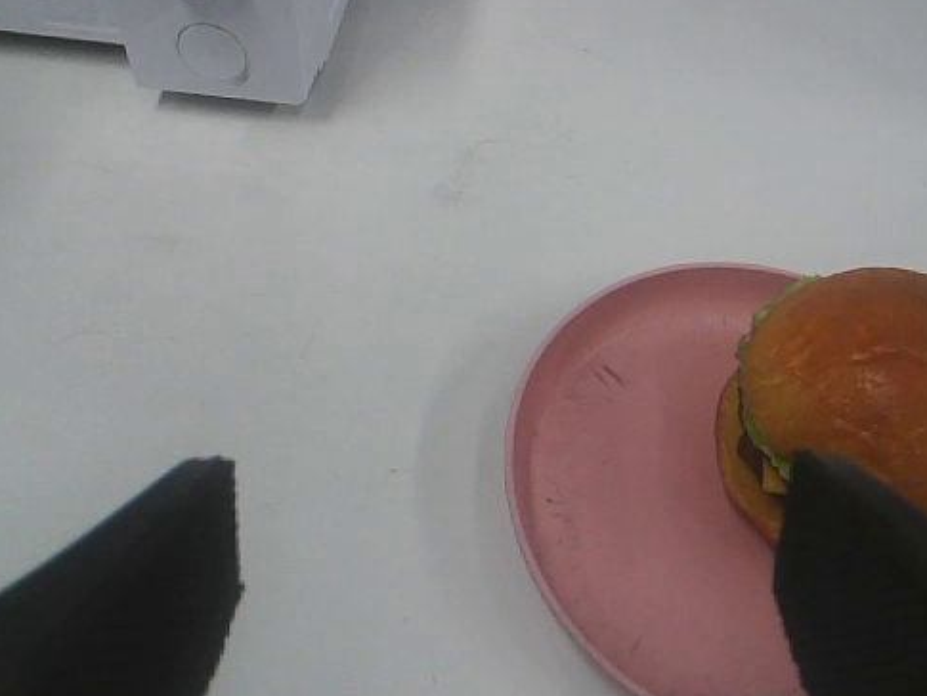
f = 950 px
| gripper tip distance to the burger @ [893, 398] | 9 inches |
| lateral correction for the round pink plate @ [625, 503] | 2 inches to the right |
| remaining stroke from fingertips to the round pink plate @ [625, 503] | 9 inches |
